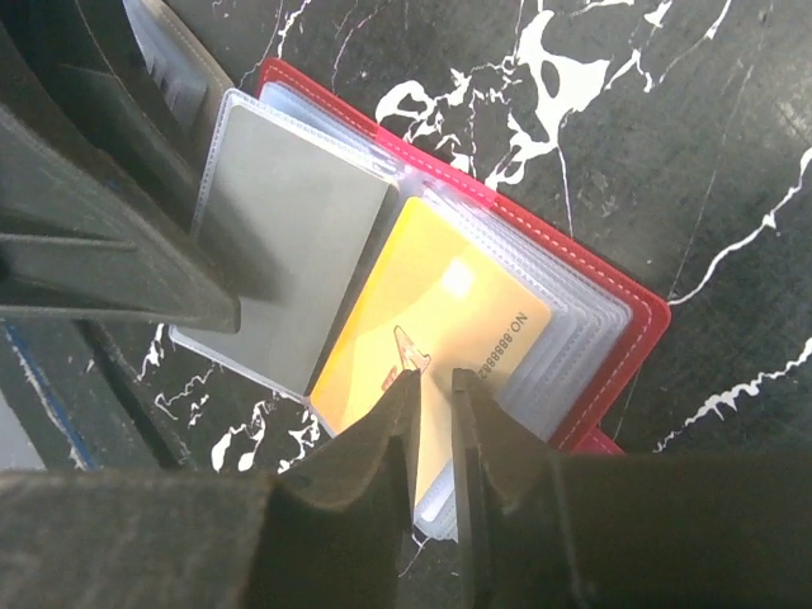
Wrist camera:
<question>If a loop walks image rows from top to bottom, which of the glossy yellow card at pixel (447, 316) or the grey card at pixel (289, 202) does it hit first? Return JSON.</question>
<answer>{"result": "the grey card"}</answer>
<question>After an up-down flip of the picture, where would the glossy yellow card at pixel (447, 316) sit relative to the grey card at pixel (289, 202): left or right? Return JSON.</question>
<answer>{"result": "right"}</answer>
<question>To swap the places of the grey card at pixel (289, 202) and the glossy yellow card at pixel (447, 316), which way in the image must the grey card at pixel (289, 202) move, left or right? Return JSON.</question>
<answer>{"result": "right"}</answer>
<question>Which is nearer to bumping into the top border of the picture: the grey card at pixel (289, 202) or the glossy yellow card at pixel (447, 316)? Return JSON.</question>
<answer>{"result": "the grey card"}</answer>
